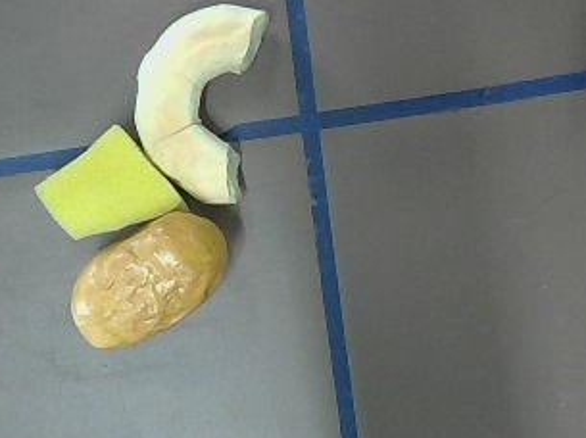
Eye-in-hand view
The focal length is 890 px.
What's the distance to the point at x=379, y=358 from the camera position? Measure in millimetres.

It's about 510 mm away.

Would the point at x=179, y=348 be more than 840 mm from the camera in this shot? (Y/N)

N

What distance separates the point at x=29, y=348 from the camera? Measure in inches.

Its depth is about 19.9 in.

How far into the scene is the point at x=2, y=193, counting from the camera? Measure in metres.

Roughly 0.505 m from the viewpoint.

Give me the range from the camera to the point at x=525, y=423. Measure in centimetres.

The depth is 51.2 cm.

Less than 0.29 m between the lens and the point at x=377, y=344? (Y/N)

N

